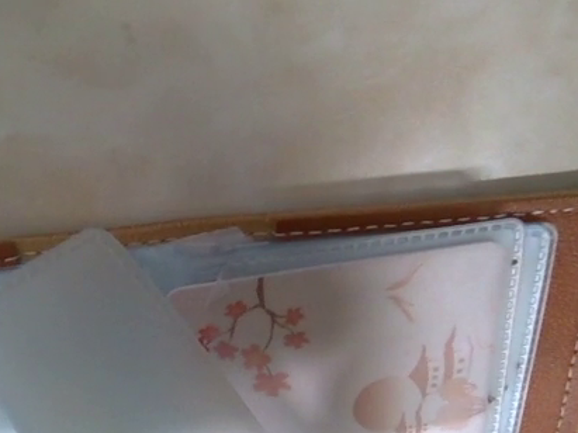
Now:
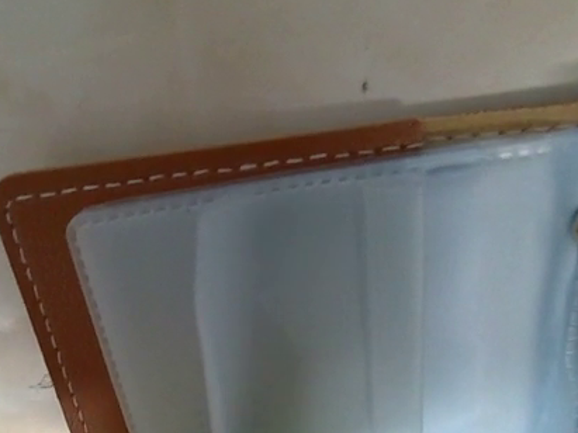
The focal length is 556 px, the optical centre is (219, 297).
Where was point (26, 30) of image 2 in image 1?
out of view
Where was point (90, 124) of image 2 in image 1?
out of view
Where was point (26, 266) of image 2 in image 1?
out of view
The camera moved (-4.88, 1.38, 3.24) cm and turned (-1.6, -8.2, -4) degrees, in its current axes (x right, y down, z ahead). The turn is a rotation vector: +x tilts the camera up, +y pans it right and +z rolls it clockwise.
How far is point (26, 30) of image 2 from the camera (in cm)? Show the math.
In image 1: out of view, so can't triangulate
Estimated depth: about 7.2 cm
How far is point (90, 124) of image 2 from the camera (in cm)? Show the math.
In image 1: out of view, so can't triangulate
Estimated depth: about 7.7 cm
